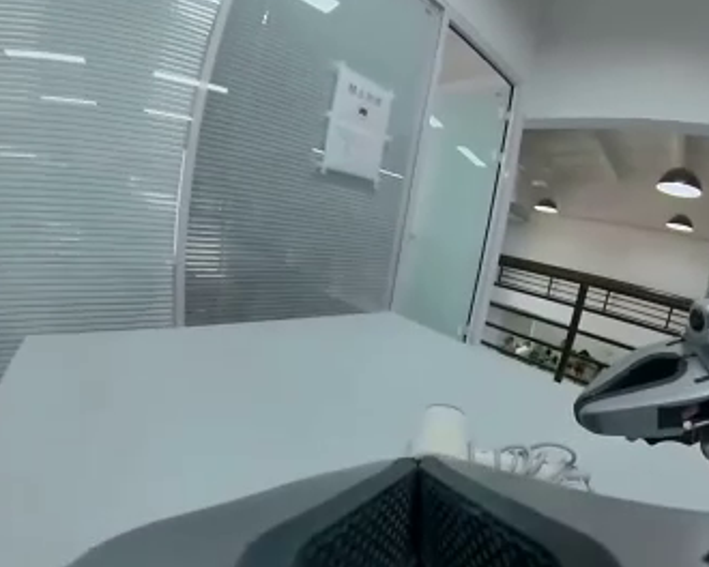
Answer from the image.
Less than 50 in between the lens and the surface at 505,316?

No

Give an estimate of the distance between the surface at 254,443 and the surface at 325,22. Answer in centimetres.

Estimated: 151.4 cm.

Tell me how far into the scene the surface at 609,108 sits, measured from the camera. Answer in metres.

1.612 m or so.

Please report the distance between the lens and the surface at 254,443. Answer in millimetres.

376 mm.

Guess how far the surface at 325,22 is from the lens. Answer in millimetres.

1179 mm from the camera.

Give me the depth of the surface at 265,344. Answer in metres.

Maybe 0.688 m.

